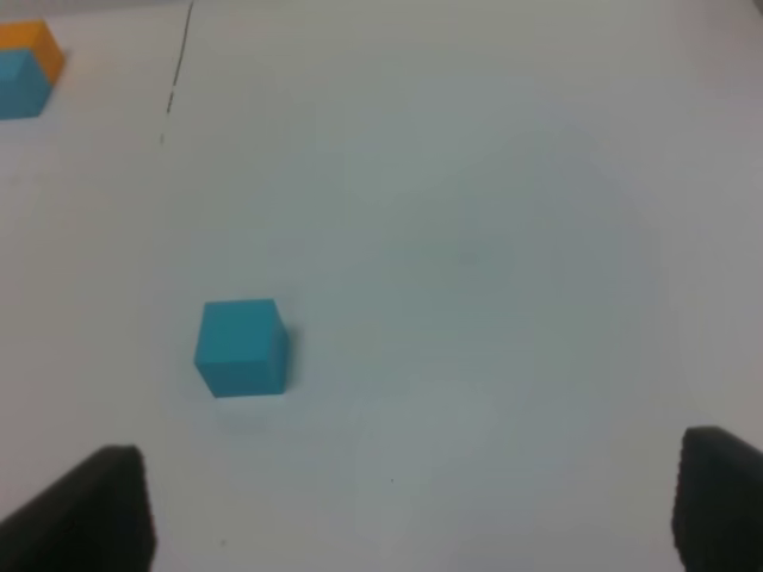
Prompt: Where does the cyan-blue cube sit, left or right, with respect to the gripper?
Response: Left.

